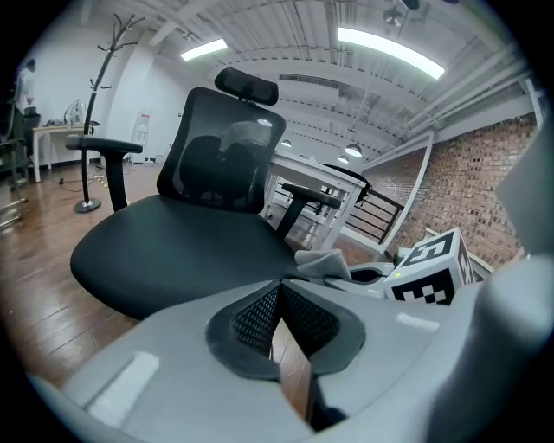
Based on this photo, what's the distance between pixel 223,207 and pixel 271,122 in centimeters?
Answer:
50.4
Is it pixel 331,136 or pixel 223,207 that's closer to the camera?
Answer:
pixel 223,207
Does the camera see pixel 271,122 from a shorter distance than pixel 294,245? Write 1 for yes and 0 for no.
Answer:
1
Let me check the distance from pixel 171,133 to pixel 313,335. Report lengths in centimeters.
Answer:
434.1
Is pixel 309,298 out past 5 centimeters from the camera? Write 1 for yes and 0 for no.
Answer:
1
